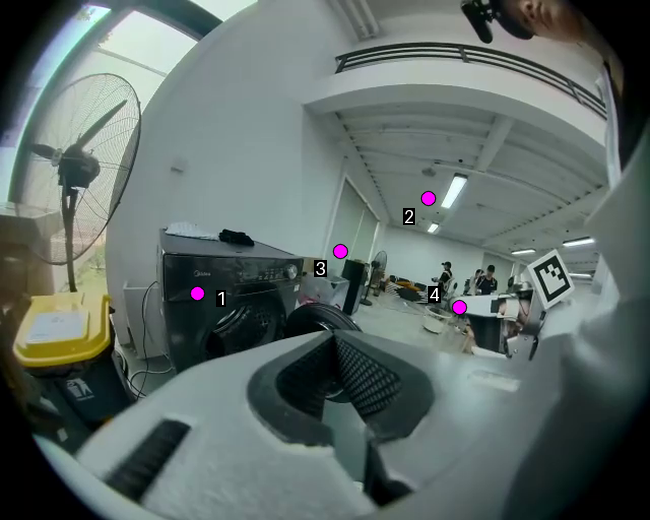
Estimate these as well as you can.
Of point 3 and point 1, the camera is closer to point 1.
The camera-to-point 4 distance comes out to 18 centimeters.
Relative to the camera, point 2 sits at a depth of 305 centimeters.
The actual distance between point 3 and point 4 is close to 317 centimeters.
